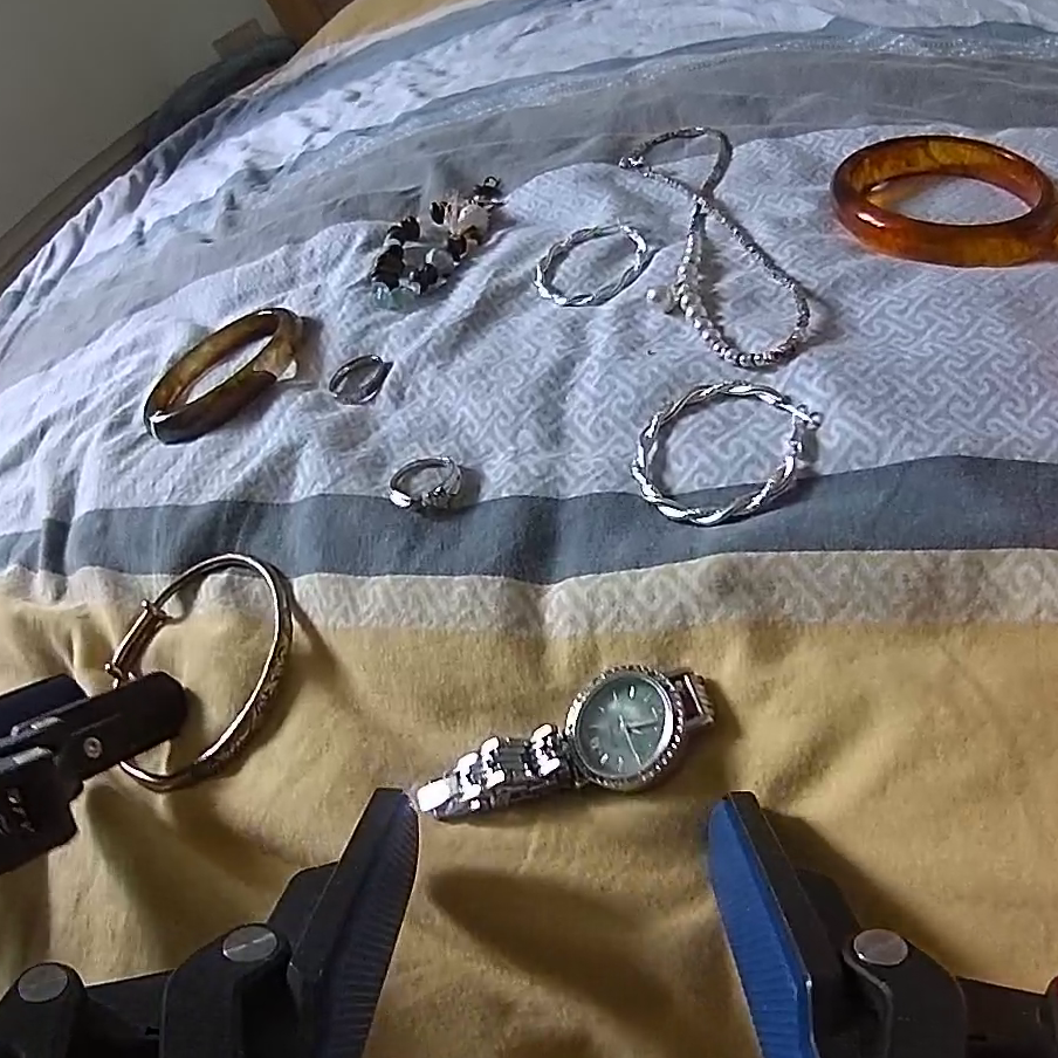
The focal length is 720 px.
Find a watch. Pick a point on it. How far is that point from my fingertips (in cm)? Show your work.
Where the fingertips would meet: pixel (567, 822), depth ≈ 12.9 cm
Watch: pixel (625, 732), depth ≈ 12.7 cm
Ahead = object depth - fingertip depth = 12.7 - 12.9 = -0.2 cm
Right of the fingertips ≈ 1.0 cm
Down from the fingertips ≈ -1.7 cm
Straight-line distance = √(ahead² + right² + down²) = √((-0.2)² + 1.0² + (-1.7)²) = 2.0 cm
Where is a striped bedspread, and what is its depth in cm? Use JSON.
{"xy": [1015, 663], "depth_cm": 10.5}
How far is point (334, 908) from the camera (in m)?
0.08
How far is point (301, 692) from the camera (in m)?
0.16
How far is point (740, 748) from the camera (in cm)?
11.8
